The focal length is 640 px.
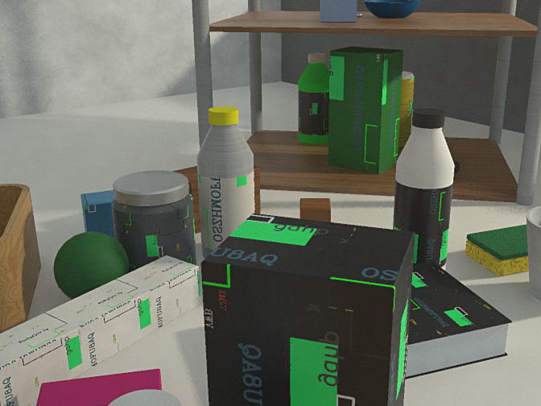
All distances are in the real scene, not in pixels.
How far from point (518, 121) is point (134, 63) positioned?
0.85 m

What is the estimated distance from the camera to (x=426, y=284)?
0.56m

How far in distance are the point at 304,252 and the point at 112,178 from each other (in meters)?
0.70

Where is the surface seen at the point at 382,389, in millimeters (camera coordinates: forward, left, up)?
(294, -51, -85)

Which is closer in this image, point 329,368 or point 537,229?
point 329,368

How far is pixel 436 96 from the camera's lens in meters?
1.34

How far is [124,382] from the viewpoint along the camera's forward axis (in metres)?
0.46

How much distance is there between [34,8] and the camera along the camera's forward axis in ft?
4.39

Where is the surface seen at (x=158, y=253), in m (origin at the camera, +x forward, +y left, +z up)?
(0.615, 0.106, -0.048)

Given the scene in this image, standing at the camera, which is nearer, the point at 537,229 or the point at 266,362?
the point at 266,362

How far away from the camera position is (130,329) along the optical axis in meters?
0.54

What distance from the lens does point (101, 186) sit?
0.93m

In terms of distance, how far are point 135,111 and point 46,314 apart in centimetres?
95.0

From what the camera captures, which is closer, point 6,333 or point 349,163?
point 6,333

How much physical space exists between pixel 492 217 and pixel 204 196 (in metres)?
0.37

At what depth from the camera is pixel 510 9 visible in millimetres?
1046

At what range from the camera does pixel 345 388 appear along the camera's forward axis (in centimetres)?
30.1
